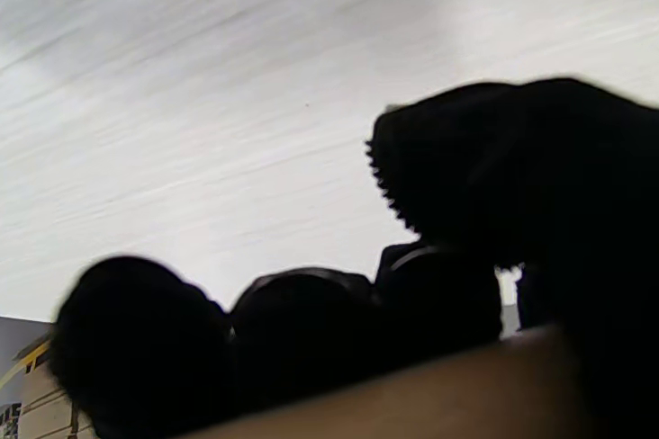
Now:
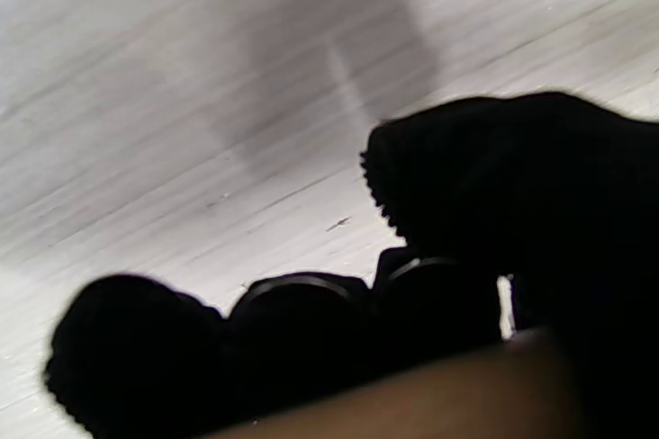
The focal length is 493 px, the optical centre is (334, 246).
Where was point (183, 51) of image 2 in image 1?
out of view
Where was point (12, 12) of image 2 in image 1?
out of view
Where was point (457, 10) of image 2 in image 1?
out of view
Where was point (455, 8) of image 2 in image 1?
out of view
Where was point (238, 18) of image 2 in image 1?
out of view
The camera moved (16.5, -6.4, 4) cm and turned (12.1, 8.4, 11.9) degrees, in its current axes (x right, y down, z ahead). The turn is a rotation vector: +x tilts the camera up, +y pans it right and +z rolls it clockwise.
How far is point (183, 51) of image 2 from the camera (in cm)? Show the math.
In image 1: out of view, so can't triangulate
Depth by eye ~ 9.1 cm
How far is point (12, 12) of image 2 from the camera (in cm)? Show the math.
In image 1: out of view, so can't triangulate
Depth by eye ~ 7.7 cm
